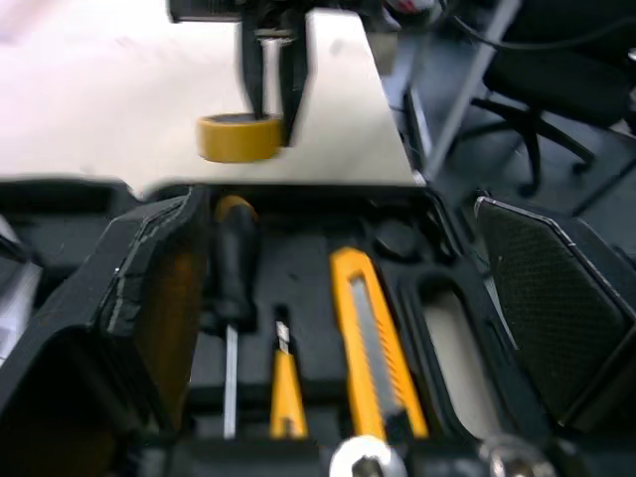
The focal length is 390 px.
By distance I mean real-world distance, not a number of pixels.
The vector from point (x=453, y=240) to point (x=432, y=191) has a length of 0.045 m.
Between point (x=325, y=412) and point (x=432, y=191), the lens is nearest to point (x=325, y=412).
In camera coordinates, point (x=453, y=240) has a depth of 0.255 m.
Measured from the camera, the farther of point (x=419, y=180) and point (x=588, y=368) is point (x=419, y=180).
The depth of point (x=391, y=205) minus the depth of point (x=133, y=250) comes out to 0.214 m.
Measured point to point, point (x=588, y=368) and point (x=325, y=412) are 0.146 m apart.
